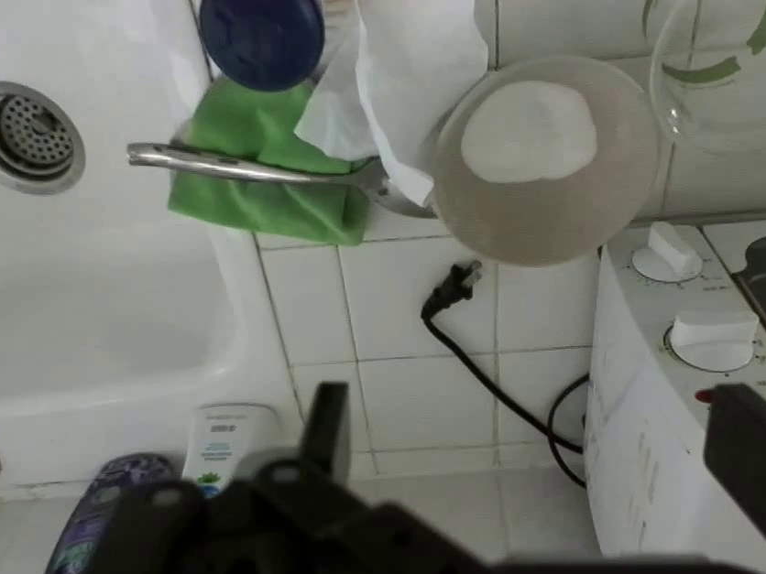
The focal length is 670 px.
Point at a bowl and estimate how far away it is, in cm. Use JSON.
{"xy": [534, 222], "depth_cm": 42.2}
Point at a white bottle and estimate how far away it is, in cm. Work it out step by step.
Location: (233, 428)
Endpoints: (182, 471), (263, 406)
Size in the image = √((263 − 182)² + (471 − 406)²) = 104 px
Actual size ≈ 8.3 cm
Depth = focal length × actual size ÷ size in the image = 670 × 8.3 ÷ 104 = 53.5 cm
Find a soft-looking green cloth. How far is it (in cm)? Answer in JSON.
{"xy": [241, 126], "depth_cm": 41.2}
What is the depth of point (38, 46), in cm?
58.9
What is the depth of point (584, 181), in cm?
41.6
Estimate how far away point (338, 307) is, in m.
0.508
